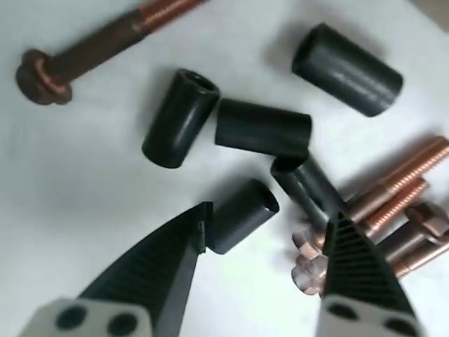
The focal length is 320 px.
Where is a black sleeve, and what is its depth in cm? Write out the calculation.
Pixel: (242, 214)
Edges: (205, 238), (269, 189)
Apparent span = sqrt((269 - 205)^2 + (238 - 189)^2) = 81 px
True span ≈ 3.4 cm
Distance from the camera = focal length * true span / apparent span = 320 * 3.4 / 81 = 13.4 cm
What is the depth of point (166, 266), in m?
0.096
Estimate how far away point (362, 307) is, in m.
0.078
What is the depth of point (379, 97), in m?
0.099
